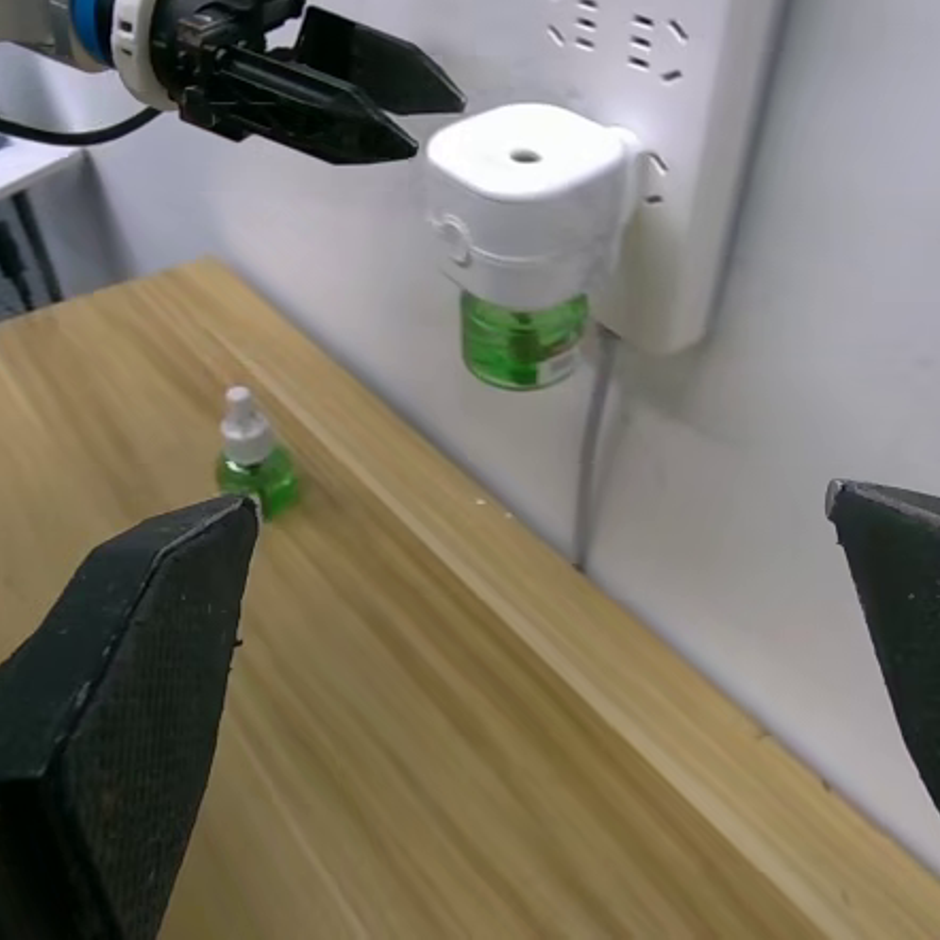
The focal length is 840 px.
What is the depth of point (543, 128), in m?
0.269
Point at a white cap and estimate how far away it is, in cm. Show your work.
Pixel: (247, 434)
Edge pixels: (248, 390), (248, 464)
Size in the image = 464 - 390 = 74 px
Physical size: about 4.2 cm
Depth = focal length * physical size / size in the image = 840 * 4.2 / 74 = 47.7 cm
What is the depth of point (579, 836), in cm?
34.6
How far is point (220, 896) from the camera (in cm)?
32.1
